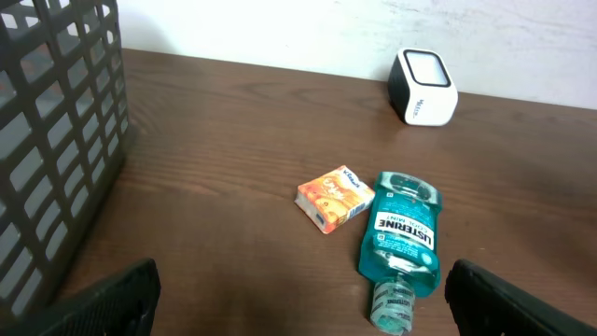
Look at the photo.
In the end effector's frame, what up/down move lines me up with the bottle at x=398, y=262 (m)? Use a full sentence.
In the gripper's frame, the vertical correction needed to align with the bottle at x=398, y=262 is 0.112 meters down.
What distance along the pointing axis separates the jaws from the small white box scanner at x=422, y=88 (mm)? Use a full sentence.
Only counting the approach direction, the small white box scanner at x=422, y=88 is forward of the fingertip plane by 407 millimeters.
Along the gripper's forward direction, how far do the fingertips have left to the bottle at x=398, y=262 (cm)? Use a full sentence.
Moving straight along its axis, the tool tip reaches the level of the bottle at x=398, y=262 after 12.5 centimeters.
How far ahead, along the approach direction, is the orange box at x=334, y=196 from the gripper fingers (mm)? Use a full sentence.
The forward distance from the fingertips along the gripper's axis to the orange box at x=334, y=196 is 200 millimeters.
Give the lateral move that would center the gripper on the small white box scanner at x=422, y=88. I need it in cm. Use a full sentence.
The arm's lateral step to align the jaws with the small white box scanner at x=422, y=88 is 18.8 centimeters right.
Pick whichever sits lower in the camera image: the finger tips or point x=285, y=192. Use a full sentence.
The finger tips are lower in the camera image.
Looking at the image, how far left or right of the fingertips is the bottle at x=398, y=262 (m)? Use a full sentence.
Measured sideways from the fingers, the position of the bottle at x=398, y=262 is 0.083 meters right.
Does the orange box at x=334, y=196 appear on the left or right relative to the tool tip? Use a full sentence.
Horizontally, the orange box at x=334, y=196 is offset from the gripper to the right.
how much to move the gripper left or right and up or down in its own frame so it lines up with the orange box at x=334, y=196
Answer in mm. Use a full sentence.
Aligning the claw with the orange box at x=334, y=196 in the tool frame takes 35 millimeters right and 92 millimeters down.
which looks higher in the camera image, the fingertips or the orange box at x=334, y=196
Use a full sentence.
The orange box at x=334, y=196 is higher in the camera image.
